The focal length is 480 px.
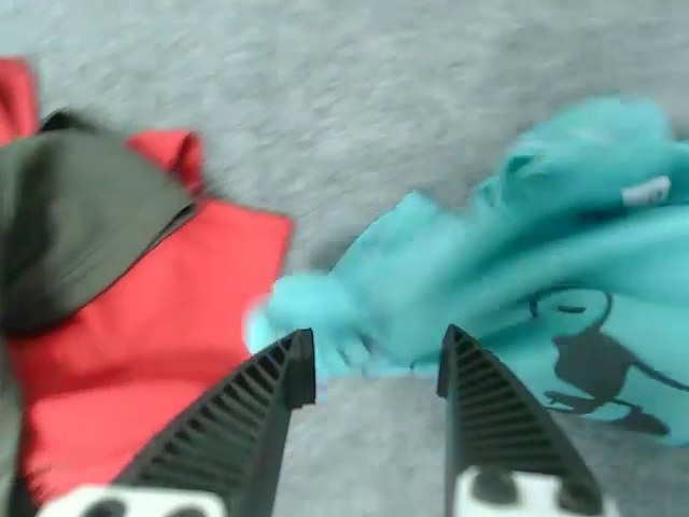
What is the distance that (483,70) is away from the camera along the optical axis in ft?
0.804

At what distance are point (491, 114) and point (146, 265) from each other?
0.185 metres

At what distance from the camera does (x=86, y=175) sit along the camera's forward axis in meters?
0.238

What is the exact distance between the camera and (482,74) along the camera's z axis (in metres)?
0.245

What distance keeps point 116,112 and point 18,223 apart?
0.297 feet

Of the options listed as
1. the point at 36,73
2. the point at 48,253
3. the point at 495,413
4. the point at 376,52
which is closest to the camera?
the point at 495,413

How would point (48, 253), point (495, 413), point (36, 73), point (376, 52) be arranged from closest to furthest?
point (495, 413), point (48, 253), point (376, 52), point (36, 73)

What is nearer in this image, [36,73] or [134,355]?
[134,355]

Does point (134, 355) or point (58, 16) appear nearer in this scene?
point (134, 355)

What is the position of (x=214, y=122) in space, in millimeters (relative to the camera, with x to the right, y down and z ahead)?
(-70, -76, 268)

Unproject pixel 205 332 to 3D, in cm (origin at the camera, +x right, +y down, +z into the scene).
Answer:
(-6.8, 3.6, 24.0)

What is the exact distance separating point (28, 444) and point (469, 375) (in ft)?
0.614

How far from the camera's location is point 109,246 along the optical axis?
235 mm

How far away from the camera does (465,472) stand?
7.9cm

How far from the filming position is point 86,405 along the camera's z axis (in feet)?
0.648

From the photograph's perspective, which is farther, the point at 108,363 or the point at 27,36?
the point at 27,36

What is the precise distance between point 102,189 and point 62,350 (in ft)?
0.257

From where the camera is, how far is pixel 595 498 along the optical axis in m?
0.074

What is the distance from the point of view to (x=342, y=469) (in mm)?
230

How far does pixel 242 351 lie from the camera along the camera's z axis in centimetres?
24.0

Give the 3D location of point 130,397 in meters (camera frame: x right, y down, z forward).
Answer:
(-0.089, 0.058, 0.205)

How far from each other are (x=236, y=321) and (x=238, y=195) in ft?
0.221

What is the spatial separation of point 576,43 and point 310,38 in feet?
0.444
